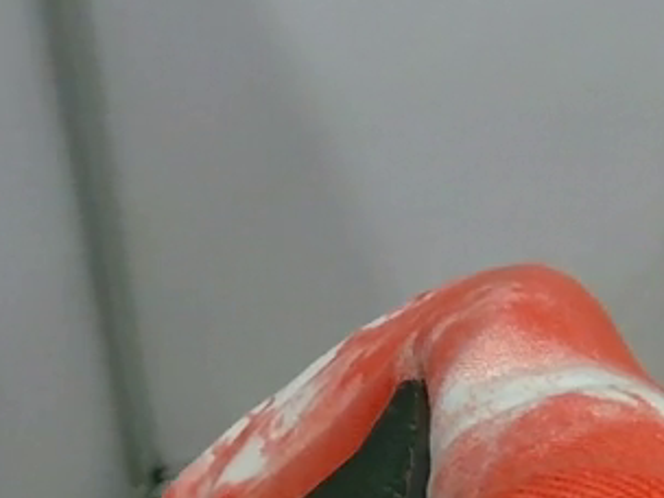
Please report the distance between the lens and the point at (134,55). Measure in inches.
Answer: 29.6 inches
I'd like to know the distance between the point at (210,60) and the point at (121,335). Measure in inches.
Answer: 11.0 inches
Depth reading at the point at (560,136) (inches)?
Answer: 28.7 inches
What's the camera's distance to the point at (138,444) (inches)?
Answer: 35.7 inches
